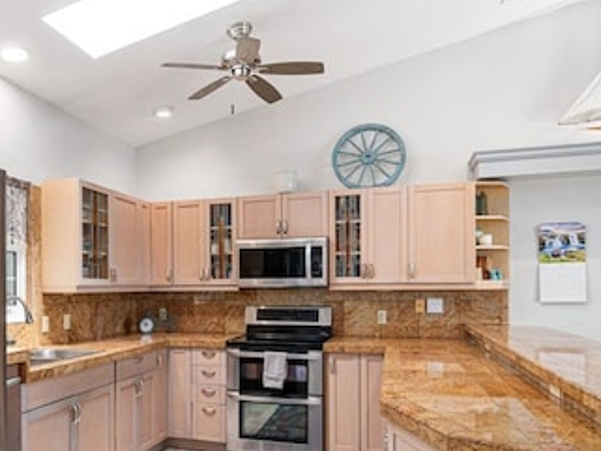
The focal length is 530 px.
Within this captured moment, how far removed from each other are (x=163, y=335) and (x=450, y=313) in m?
2.46

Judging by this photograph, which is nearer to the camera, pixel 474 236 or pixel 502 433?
pixel 502 433

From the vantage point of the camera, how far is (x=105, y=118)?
438 centimetres

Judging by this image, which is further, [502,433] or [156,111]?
[156,111]

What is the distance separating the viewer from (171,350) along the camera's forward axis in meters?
4.18

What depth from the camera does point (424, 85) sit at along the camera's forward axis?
4829mm

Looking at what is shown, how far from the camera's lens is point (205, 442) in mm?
4050

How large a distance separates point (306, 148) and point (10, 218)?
261cm

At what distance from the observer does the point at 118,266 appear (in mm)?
4089

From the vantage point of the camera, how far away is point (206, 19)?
333 cm

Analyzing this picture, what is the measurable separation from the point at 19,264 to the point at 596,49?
4.67m

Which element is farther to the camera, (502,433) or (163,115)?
(163,115)

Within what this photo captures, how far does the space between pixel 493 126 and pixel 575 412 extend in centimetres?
334

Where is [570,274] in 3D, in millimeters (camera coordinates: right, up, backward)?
(2117, -422, -4534)

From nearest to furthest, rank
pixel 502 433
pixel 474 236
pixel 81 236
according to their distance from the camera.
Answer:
pixel 502 433 < pixel 81 236 < pixel 474 236

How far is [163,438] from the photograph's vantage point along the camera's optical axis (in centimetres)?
404

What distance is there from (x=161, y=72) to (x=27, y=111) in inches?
38.9

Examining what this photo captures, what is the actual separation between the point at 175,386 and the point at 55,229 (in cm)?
159

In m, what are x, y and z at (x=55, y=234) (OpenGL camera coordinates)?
(-1.75, -0.07, -3.56)

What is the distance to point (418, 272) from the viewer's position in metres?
4.29

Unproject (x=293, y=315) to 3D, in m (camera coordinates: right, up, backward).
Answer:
(-0.08, -0.80, -4.57)

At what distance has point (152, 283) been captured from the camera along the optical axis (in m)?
4.58

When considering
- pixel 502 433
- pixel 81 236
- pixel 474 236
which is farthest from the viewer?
pixel 474 236
